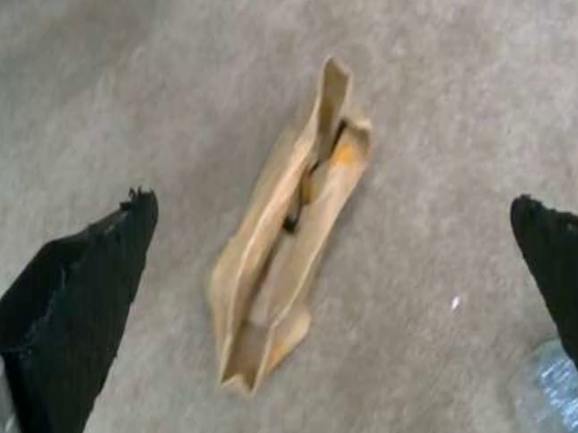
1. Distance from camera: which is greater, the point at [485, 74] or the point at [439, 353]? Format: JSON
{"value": "point at [485, 74]"}
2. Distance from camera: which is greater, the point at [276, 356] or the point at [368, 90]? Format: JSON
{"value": "point at [368, 90]"}
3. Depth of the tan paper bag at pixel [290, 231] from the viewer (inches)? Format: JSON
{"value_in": 12.3}
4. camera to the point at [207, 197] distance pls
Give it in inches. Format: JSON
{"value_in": 14.0}
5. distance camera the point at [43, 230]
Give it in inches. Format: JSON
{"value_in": 13.2}
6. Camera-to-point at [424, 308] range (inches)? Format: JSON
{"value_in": 13.5}
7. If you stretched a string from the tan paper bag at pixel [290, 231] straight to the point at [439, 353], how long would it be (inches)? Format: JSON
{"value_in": 5.3}
